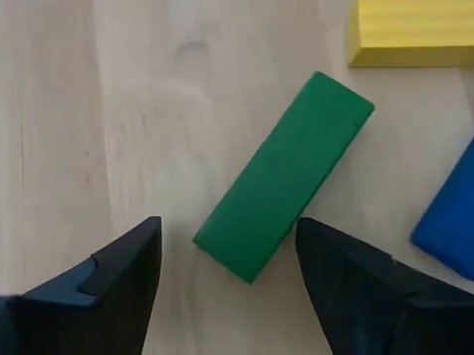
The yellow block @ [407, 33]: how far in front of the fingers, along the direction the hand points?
2.5 centimeters.
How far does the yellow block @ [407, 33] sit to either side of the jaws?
Right by 6.1 centimeters.
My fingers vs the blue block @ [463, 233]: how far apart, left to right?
Right by 7.3 centimeters.
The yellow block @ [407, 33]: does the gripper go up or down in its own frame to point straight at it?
Up.
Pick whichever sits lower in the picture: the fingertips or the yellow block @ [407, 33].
The fingertips.
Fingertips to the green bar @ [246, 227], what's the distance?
0.7 centimeters.
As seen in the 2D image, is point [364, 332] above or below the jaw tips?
Below.
